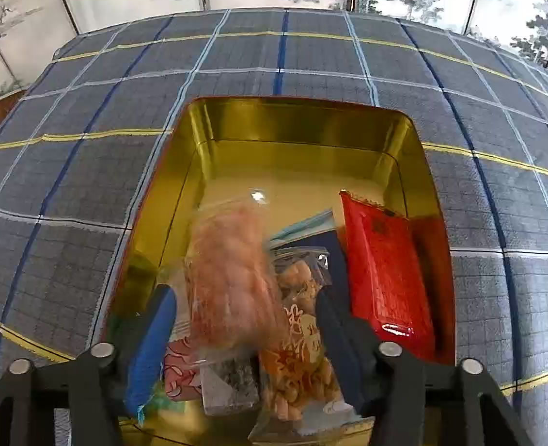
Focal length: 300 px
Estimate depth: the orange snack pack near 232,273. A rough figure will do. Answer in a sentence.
The distance from the camera to the orange snack pack near 232,273 comes out to 13 cm.
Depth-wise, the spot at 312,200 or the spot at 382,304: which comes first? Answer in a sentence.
Of the spot at 312,200 and the spot at 382,304, nearest the camera position is the spot at 382,304.
